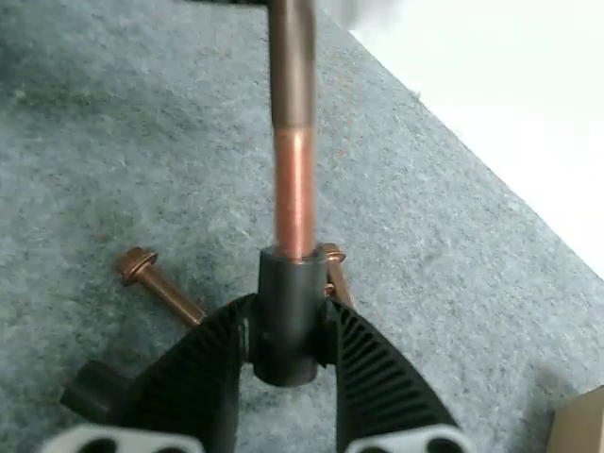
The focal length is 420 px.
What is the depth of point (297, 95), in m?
0.103
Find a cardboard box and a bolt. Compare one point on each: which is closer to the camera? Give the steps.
Cardboard box: pixel (578, 429), depth ~ 23.6 cm
Bolt: pixel (135, 266), depth ~ 18.8 cm
Compare the depths: 18.8 < 23.6
Closer to the camera: bolt
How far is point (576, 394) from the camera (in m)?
0.293
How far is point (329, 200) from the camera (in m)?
0.295
